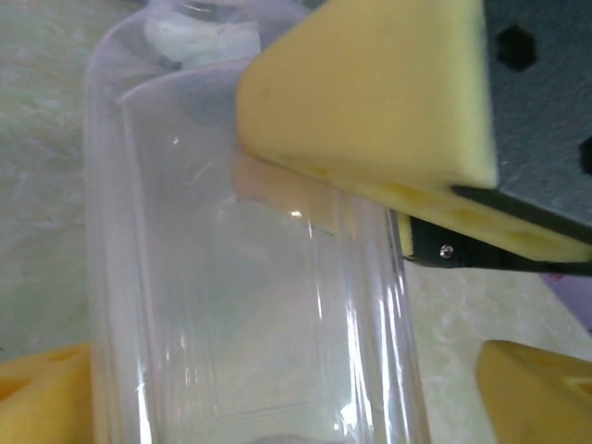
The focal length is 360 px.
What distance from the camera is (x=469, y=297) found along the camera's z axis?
0.43 meters

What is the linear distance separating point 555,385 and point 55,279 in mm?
262

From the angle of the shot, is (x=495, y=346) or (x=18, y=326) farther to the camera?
(x=18, y=326)

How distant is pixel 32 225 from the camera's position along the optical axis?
245mm

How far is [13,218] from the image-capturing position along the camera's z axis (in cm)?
24.1

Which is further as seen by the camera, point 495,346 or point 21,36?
point 21,36

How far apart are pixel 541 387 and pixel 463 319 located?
369 millimetres

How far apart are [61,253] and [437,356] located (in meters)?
0.33

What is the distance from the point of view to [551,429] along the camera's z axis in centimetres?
6.8

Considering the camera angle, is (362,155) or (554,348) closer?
(362,155)

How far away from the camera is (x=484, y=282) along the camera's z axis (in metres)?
0.46

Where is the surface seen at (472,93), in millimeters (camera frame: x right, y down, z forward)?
(22, -16, 45)

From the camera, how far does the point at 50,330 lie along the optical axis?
215mm

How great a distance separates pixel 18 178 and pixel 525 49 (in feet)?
1.02

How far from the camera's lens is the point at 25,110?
11.55 inches

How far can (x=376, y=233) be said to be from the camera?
0.12 metres

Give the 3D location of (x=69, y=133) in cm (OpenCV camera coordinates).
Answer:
(-18.9, -7.4, 30.1)

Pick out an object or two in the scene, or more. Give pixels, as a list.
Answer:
- clear bottle (259, 304)
